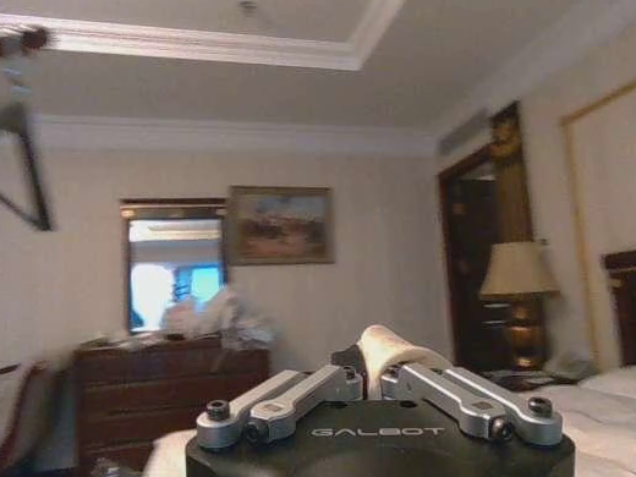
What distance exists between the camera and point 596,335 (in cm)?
248.0

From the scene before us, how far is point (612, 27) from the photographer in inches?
93.41

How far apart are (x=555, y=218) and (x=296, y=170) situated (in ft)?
6.582

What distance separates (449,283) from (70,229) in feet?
9.654

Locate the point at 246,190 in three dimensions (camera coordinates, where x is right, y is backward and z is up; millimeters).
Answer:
(-558, -3813, 378)

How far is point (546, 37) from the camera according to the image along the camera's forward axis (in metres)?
2.755

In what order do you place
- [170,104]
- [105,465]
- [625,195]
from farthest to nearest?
[170,104]
[105,465]
[625,195]

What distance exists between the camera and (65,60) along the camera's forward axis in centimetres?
278.0

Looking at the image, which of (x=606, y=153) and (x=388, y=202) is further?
(x=388, y=202)

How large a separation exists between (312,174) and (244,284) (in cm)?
105.5

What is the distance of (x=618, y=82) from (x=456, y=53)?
3.140 ft

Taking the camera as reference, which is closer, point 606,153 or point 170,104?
point 606,153

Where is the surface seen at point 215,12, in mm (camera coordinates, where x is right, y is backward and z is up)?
(-547, -2625, 1214)

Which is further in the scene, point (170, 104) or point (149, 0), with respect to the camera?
point (170, 104)

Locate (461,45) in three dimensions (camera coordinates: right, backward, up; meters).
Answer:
(0.864, -2.873, 1.158)

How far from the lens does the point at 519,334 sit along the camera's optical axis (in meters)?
2.675

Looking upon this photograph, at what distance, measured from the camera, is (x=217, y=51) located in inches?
112.32

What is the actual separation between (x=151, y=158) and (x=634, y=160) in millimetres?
3129

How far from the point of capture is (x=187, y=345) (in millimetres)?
3050

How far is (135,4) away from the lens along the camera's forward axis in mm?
2525

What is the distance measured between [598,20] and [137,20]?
96.04 inches

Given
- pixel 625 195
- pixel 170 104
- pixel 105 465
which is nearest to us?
pixel 625 195

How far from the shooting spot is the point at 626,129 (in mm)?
2292
